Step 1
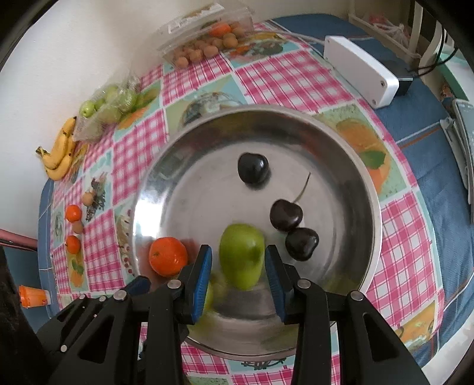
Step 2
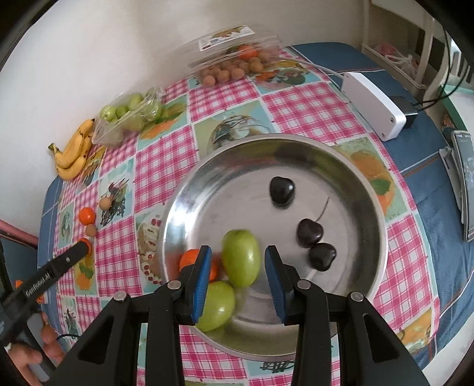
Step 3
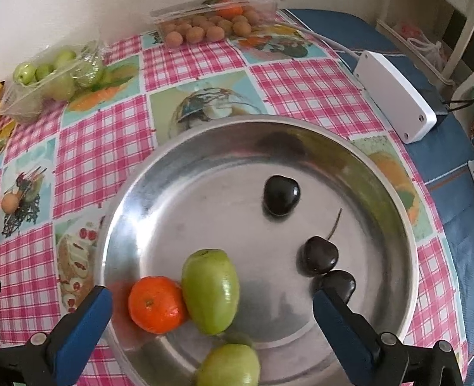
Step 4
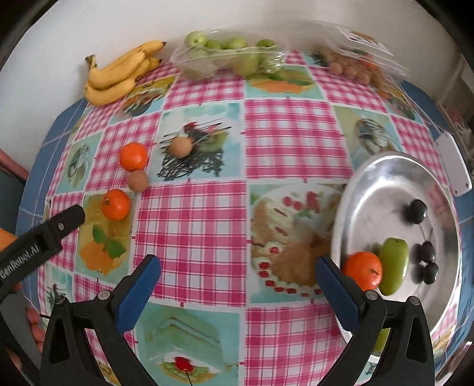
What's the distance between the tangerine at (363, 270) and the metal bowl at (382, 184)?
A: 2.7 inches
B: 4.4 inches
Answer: B
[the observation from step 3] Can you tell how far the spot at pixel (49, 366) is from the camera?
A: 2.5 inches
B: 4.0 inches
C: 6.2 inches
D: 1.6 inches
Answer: D
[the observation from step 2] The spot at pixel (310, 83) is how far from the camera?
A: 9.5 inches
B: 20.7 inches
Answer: A
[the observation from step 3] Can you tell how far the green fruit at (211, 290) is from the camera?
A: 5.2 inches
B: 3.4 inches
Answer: A
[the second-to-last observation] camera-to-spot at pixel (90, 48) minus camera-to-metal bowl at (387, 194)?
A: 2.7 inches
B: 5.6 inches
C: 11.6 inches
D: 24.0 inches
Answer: A
